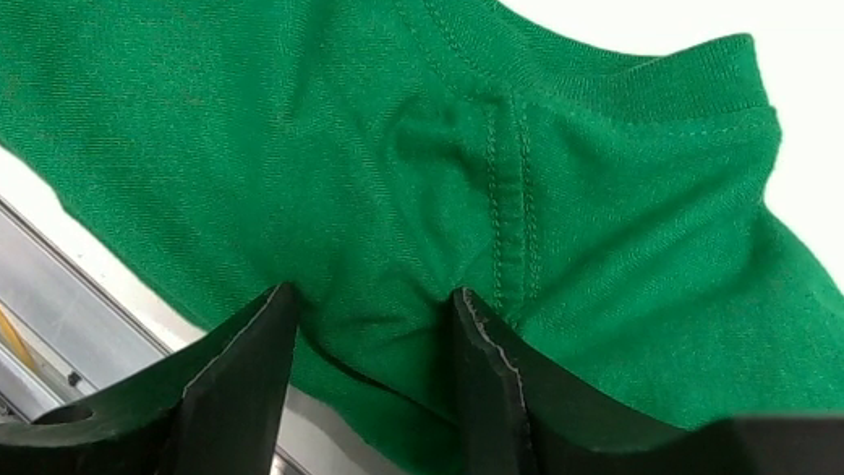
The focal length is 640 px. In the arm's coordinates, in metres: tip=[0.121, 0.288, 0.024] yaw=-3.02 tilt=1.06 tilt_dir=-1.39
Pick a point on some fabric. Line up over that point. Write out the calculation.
Fabric: at (229, 38)
Spot straight below the gripper: (370, 305)
Offset right in the picture ≈ -0.032 m
Offset up in the picture ≈ 0.060 m
Picture right, in the arm's axes = (cos(yaw), sin(yaw)) = (cos(-3.02), sin(-3.02)) = (-0.993, -0.121)
Picture up, in the arm's axes = (-sin(yaw), cos(yaw)) = (0.121, -0.993)
Move = offset right × picture right + offset up × picture up = -0.032 × (-0.993, -0.121) + 0.060 × (0.121, -0.993) = (0.039, -0.056) m
New position = tip + move = (0.121, 0.288) + (0.039, -0.056) = (0.160, 0.232) m
Distance to move = √(0.039² + (-0.056)²) = 0.068 m
Lined up already (within 0.02 m)? 0.068 ≥ 0.02, so no
